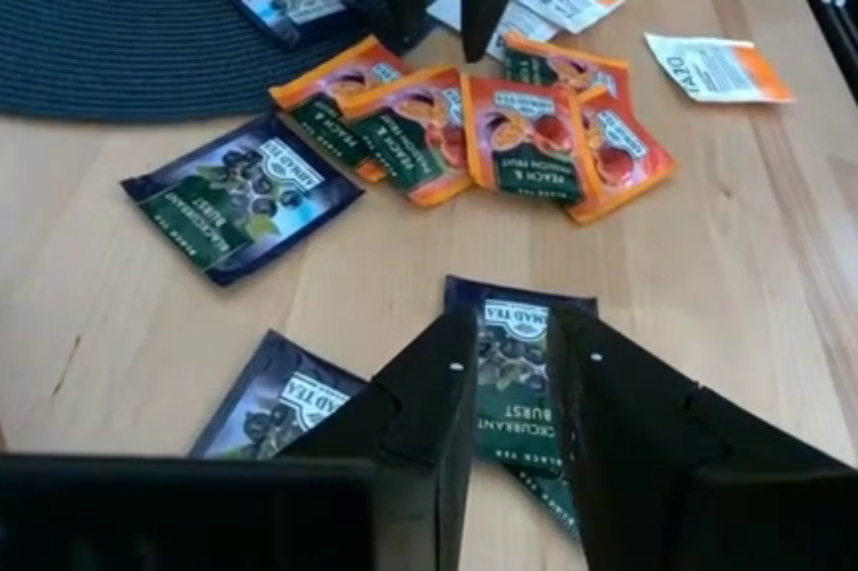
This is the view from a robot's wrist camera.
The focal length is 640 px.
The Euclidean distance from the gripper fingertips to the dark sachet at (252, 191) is 18.1 centimeters.
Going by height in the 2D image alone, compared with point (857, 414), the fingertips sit higher.
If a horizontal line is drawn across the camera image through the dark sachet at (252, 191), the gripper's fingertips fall below it.
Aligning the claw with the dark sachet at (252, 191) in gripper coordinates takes 8.6 centimeters left and 2.3 centimeters down.
